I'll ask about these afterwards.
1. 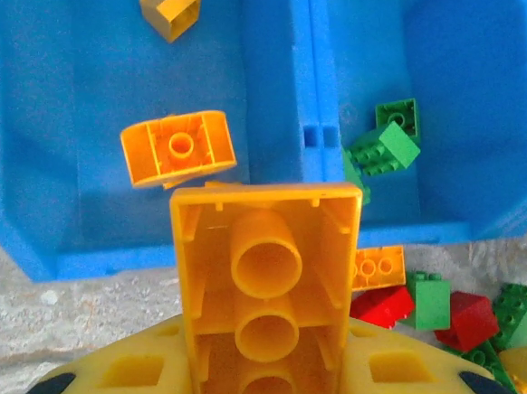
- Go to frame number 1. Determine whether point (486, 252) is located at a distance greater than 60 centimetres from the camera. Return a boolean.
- False
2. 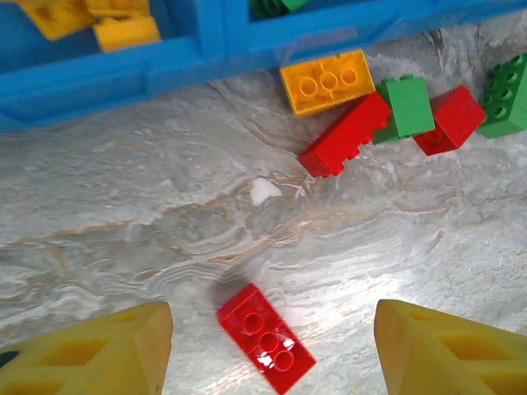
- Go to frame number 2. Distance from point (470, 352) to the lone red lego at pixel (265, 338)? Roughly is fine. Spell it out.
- Fifteen centimetres
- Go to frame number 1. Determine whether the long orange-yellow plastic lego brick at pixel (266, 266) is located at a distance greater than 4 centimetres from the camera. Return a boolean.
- True
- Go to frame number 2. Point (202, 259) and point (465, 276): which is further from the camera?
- Point (465, 276)
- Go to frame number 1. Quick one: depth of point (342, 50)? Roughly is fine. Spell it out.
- Thirty-one centimetres
